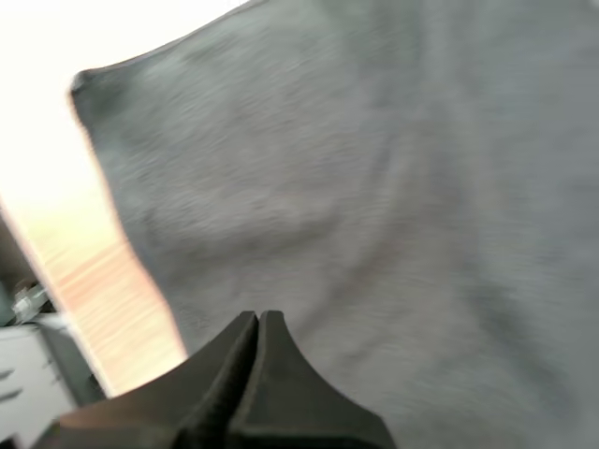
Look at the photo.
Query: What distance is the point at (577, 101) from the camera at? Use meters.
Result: It's about 0.213 meters away.
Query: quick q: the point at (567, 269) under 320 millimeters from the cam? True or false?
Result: true
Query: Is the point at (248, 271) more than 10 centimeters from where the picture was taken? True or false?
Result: true
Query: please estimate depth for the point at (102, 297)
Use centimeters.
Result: Somewhere near 21.6 centimeters.
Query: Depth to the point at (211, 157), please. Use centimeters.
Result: The depth is 22.3 centimeters.
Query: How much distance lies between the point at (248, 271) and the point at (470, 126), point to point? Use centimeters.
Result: The distance is about 15.6 centimeters.
